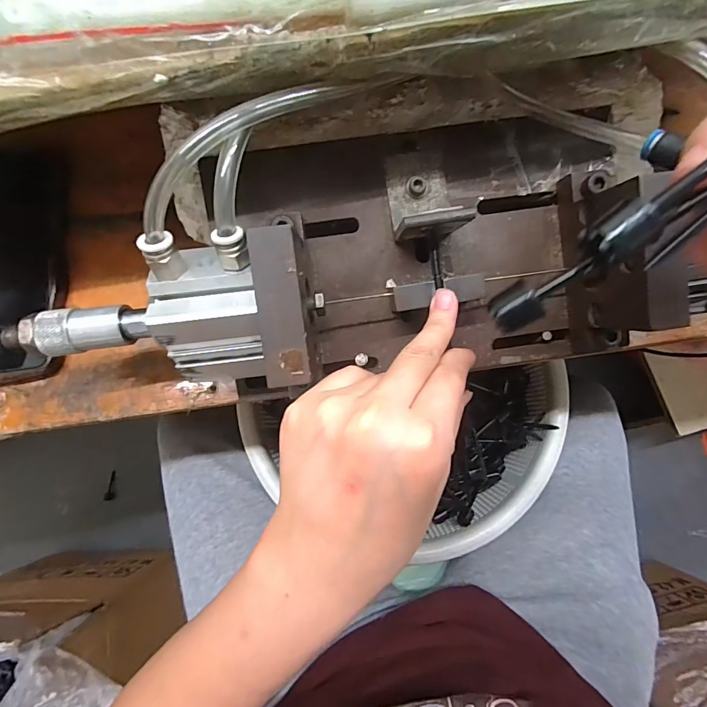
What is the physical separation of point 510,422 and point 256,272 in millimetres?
356

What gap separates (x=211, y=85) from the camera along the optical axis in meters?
0.167

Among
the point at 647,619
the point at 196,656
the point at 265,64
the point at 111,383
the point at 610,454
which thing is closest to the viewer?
the point at 265,64

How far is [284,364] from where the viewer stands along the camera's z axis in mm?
182

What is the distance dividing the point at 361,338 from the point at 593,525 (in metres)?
0.316

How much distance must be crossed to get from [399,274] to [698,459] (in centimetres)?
103.8

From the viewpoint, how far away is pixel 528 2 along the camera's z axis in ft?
0.504

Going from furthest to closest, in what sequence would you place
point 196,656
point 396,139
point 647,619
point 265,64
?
point 647,619, point 396,139, point 196,656, point 265,64

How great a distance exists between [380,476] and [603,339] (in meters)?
0.165

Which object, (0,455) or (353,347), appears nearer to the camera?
(353,347)

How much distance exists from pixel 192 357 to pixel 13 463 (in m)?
1.067

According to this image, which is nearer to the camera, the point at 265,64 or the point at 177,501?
the point at 265,64

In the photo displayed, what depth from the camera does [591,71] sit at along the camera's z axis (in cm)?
24.9

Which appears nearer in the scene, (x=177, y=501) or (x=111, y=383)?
(x=111, y=383)

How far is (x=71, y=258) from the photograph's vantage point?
29.2 cm

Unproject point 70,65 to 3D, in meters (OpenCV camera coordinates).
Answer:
(-0.109, -0.111, 0.159)

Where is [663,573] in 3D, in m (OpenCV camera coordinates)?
(0.637, 0.449, 0.824)

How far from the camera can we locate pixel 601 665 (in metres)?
0.328

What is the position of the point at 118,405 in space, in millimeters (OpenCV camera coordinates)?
(-153, 33, 274)

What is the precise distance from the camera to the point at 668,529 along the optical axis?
964mm

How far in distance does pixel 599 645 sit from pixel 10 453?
3.884ft

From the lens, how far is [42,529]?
3.054 feet

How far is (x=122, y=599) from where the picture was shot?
26.01 inches
